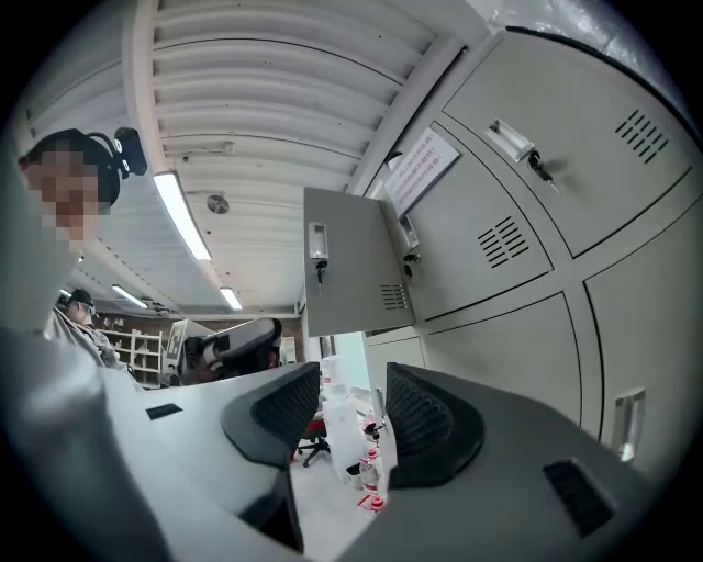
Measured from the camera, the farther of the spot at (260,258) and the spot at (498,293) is the spot at (260,258).
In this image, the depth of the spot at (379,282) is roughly 39.2 cm.
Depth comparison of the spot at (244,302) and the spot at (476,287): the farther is the spot at (244,302).
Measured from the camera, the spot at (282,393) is 6.2 cm away.
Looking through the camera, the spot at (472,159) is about 23.0 cm away.
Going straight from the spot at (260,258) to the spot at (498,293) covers 291.2 cm.
